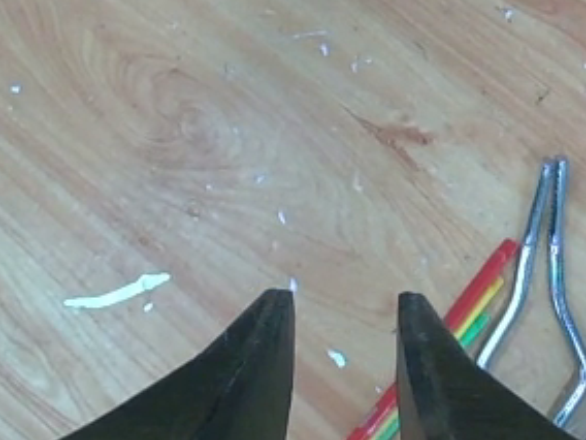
Compute the depth of the surface at [79, 248] in camera coordinates. Tell me briefly.
=> The depth is 26.1 cm.
Work out how far the surface at [289, 118] is from the surface at [368, 224]. Tell me briefly.
=> ~4.1 cm
Compute the depth of the surface at [448, 54] in camera coordinates. Tell me briefly.
=> About 24.8 cm from the camera.
Check whether the distance from the camera to the surface at [283, 34] exceeds 44 cm. True or false?
=> false
How far is the surface at [289, 118] from where the picture was taken? Tell me briefly.
=> Close to 25.4 cm.
More than 62 cm between the camera and the surface at [302, 120]? True or false?
=> false
Any idea how far the surface at [302, 120] is from the surface at [79, 248]? Tell me briefly.
=> 8.1 cm or so.
11 cm: is the surface at [368, 224] farther than that from the camera? True or false?
=> true
